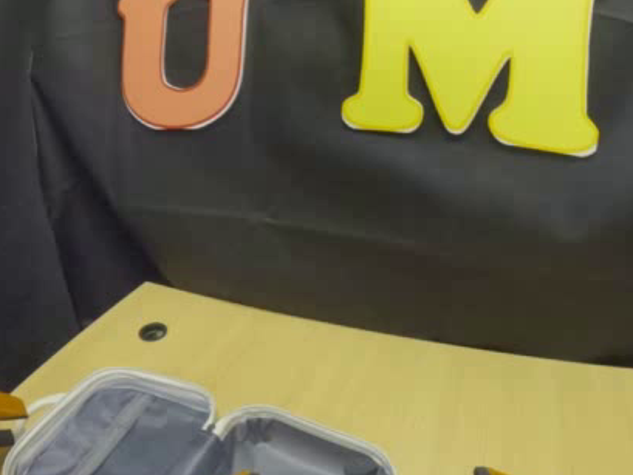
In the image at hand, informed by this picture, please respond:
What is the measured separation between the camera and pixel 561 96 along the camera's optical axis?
23.04 inches

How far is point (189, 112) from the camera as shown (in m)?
0.822

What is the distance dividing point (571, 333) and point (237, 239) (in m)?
0.580

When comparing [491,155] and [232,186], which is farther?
[232,186]

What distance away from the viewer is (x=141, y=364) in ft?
2.391

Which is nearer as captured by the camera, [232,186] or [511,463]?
[511,463]

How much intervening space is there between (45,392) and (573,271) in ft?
2.651

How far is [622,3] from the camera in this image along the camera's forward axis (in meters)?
0.503

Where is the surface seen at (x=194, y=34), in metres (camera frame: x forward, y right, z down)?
(0.768, -0.204, -0.385)

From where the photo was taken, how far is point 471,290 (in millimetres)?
752

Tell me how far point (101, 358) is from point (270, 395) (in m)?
0.291

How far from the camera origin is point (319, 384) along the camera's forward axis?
686mm

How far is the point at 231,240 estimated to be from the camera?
2.853 feet

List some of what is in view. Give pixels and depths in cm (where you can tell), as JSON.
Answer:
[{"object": "white suitcase", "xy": [102, 460]}, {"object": "wooden table", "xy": [551, 472], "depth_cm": 50.1}]

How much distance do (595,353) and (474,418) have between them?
0.911 ft

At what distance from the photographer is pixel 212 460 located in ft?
1.614

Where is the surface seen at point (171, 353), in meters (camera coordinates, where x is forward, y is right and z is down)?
(0.754, -0.230, 0.198)
